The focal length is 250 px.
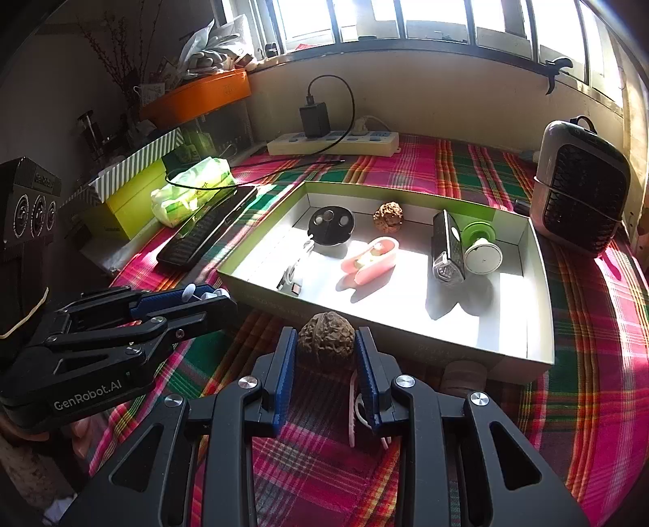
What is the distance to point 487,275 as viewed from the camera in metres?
0.180

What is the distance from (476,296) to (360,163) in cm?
28.0

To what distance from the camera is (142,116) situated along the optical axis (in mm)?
399

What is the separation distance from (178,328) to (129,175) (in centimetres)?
36.3

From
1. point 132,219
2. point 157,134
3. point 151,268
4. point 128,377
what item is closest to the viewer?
point 128,377

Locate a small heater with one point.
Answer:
(580,187)

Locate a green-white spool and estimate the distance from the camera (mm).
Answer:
(480, 247), 163 mm

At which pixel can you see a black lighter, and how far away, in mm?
(446,251), 170 mm

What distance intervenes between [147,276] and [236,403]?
28.3 cm

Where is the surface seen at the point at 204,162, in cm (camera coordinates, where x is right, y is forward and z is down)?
(-19.8, 35.6, -18.3)

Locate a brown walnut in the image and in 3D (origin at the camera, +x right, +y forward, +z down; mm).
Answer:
(326,339), at (2, 109, 30)

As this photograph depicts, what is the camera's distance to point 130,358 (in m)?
0.067

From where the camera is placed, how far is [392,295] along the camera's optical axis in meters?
0.185

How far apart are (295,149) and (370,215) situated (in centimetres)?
27.3

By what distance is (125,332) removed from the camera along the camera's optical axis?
8.2 cm

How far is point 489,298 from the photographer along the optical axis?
0.165 meters

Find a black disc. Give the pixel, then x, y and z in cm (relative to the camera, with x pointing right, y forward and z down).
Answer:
[330,223], at (0.7, 23.2, -4.6)

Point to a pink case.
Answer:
(369, 260)

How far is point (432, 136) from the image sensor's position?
1.416 feet

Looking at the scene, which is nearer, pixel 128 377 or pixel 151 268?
pixel 128 377

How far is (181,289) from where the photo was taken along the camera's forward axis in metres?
0.144

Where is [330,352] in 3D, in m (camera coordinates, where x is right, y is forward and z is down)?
(0.004, 0.107, 0.036)

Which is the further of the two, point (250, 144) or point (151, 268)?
point (250, 144)
